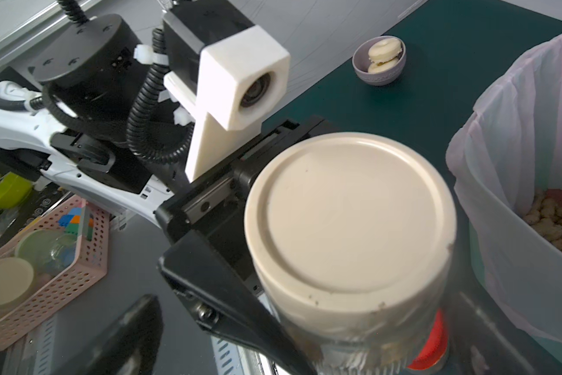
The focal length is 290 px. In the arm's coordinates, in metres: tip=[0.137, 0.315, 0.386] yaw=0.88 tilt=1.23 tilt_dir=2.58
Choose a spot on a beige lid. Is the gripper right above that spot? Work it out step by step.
Beige lid: at (350, 213)
Going straight down, the gripper lands at: (303, 311)
Offset right in the image ≈ 0.020 m
Offset up in the image ≈ 0.028 m
Image right, in the arm's axes = (cos(yaw), sin(yaw)) = (cos(0.88), sin(0.88)) = (0.637, 0.771)
Image up, in the arm's axes = (-sin(yaw), cos(yaw)) = (-0.771, 0.637)
Move = offset right * image right + offset up * image up = 0.020 * (0.637, 0.771) + 0.028 * (-0.771, 0.637) = (-0.009, 0.033) m
Target = tip + move = (0.137, 0.315) + (-0.009, 0.033) = (0.128, 0.348) m
Length of the move = sqrt((-0.009)^2 + 0.033^2) = 0.034 m
Lined up (within 0.02 m)? 0.034 >= 0.02, so no
